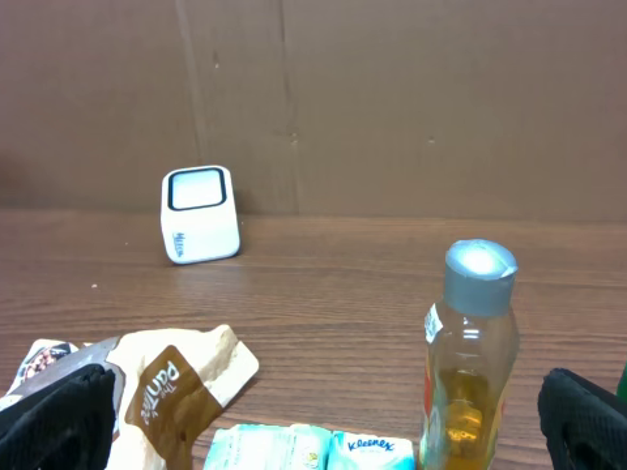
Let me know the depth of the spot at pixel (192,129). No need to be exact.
around 64 centimeters
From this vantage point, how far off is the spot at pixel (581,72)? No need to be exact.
around 49 centimeters
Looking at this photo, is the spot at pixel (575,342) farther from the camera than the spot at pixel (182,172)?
no
